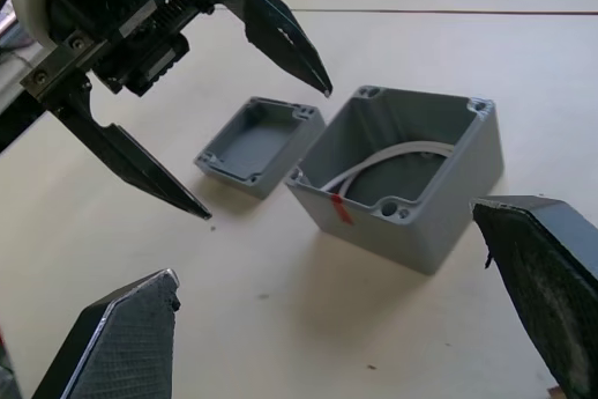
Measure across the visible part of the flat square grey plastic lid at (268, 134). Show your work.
Actual size ≈ 7.6 cm
Edges: (227, 182), (296, 103)
Size in the image = √((296 - 227)² + (182 - 103)²) = 105 px
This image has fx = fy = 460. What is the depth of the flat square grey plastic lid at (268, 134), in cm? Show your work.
Depth = focal length × actual size / size in the image = 460 × 7.6 / 105 = 33.3 cm
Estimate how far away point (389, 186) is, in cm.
24.9
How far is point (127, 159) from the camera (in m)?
0.19
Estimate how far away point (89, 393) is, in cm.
6.9
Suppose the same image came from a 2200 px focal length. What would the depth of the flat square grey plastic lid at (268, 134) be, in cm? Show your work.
Depth = focal length × actual size / size in the image = 2200 × 7.6 / 105 = 159.2 cm
